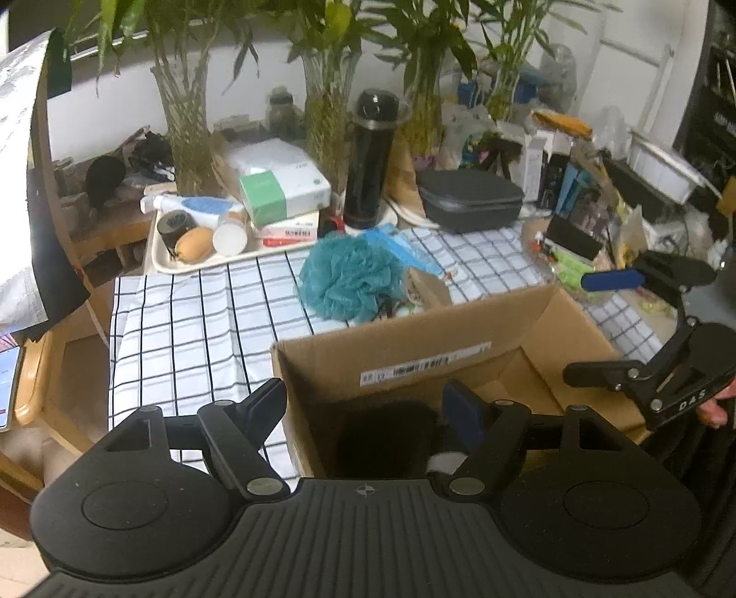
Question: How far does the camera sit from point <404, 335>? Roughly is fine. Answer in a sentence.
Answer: From the lens, point <404, 335> is about 10 inches away.

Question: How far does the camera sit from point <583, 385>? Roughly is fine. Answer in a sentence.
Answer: From the lens, point <583, 385> is about 7 inches away.

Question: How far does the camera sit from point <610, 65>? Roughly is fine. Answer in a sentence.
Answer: From the lens, point <610, 65> is about 31 inches away.

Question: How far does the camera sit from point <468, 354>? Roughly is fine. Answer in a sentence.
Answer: From the lens, point <468, 354> is about 12 inches away.

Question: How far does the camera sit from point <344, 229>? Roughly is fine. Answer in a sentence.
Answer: From the lens, point <344, 229> is about 23 inches away.

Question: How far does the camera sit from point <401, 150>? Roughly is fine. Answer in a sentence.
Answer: From the lens, point <401, 150> is about 21 inches away.

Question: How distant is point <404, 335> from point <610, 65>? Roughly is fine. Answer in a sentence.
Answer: distance from point <610, 65> to point <404, 335> is roughly 56 inches

